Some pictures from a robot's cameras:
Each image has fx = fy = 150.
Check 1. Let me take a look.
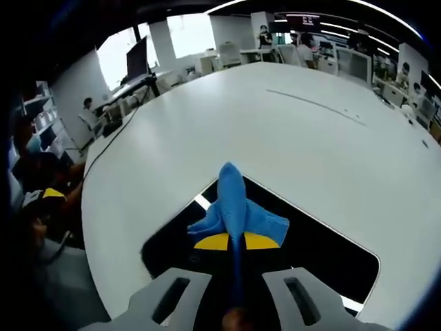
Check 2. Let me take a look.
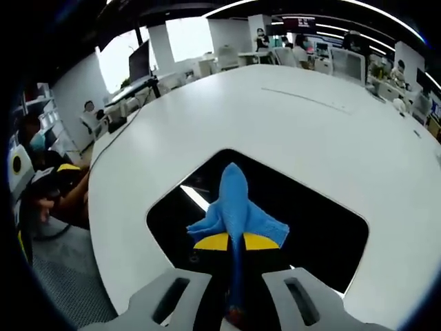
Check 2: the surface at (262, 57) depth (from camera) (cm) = 288.0
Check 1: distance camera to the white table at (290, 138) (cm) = 21.7
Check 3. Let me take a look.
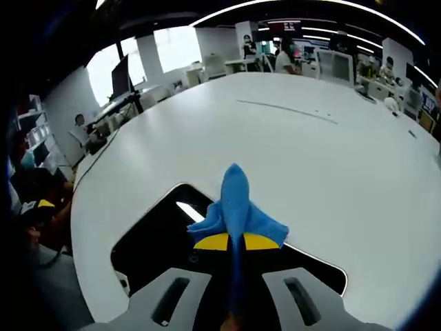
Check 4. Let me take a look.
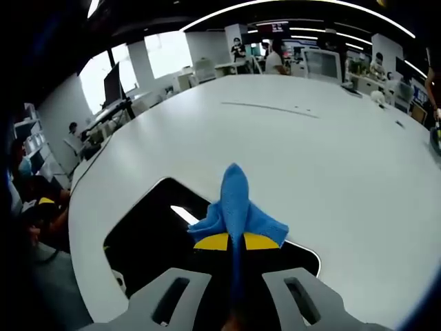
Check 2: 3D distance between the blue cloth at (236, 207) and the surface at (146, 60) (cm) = 85.9
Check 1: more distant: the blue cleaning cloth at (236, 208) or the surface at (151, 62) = surface at (151, 62)
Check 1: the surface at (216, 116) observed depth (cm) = 29.9
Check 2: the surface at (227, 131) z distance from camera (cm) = 26.0
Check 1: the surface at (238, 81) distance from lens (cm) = 48.1
